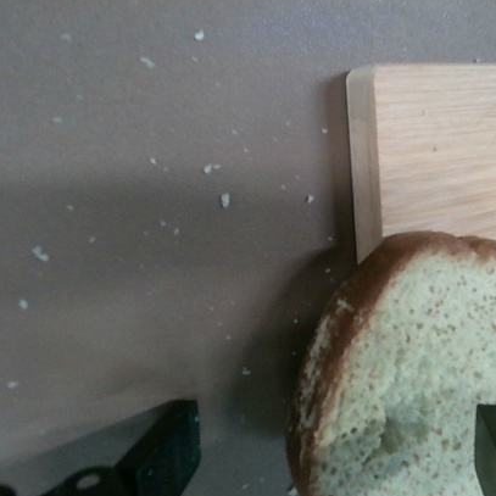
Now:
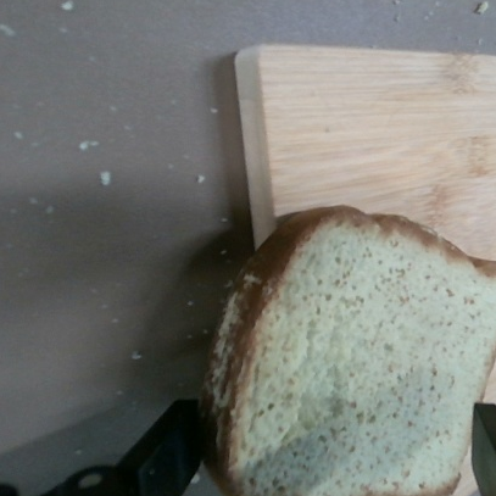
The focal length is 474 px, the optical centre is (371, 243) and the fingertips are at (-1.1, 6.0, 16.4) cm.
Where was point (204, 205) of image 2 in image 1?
[312, 224]
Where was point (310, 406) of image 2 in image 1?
[394, 431]
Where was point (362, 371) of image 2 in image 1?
[450, 398]
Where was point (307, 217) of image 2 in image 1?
[403, 246]
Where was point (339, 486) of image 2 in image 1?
out of view
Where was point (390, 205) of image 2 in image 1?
[491, 223]
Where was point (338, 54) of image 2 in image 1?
[448, 71]
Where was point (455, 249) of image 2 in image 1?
out of view
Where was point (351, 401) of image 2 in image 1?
[437, 428]
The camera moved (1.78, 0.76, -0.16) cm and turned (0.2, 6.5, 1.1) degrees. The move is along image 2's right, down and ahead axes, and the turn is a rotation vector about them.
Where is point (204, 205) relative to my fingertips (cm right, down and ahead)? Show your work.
Match in image 1: (312, 224)
Lens distortion: small
Corrected for the turn = (312, 224) rotated by (-0.2, -6.5, -1.1) degrees = (256, 227)
Disparity in x = 256 - 204 = 52 px
Pixels from centre = 256 - 371 = -115 px
Depth = (focal length * move right - pixels from centre * move ahead) / disparity = (474 * 1.78 - (-115) * (-0.16)) / 52 = (843.72 - 18.4) / 52 = 825.32 / 52 = 15.9 cm
Right of the camera = (x - centre x) * depth / focal length = (204 - 371) * 15.9 / 474 = -5.6 cm
Down from the camera = (y - centre y) * depth / focal length = (205 - 243) * 15.9 / 474 = -1.3 cm
From the fingertips = (right, down, depth) - fingertips = (-5.6, -1.3, 15.9) - (-1.1, 6.0, 16.4) = (-4.5, -7.3, -0.5) cm
Between the fingers? no
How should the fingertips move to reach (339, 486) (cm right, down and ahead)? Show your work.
Match in image 1: out of view, so can't triangulate
Estimated depth ~ 16.8 cm
Right of the camera = (x - centre x) * depth / focal length = (339 - 371) * 16.8 / 474 = -1.1 cm
Down from the camera = (y - centre y) * depth / focal length = (486 - 243) * 16.8 / 474 = 8.6 cm
From the fingertips = (right, down, depth) - fingertips = (-1.1, 8.6, 16.8) - (-1.1, 6.0, 16.4) = (0.0, 2.6, 0.4) cm
Between the fingers? no
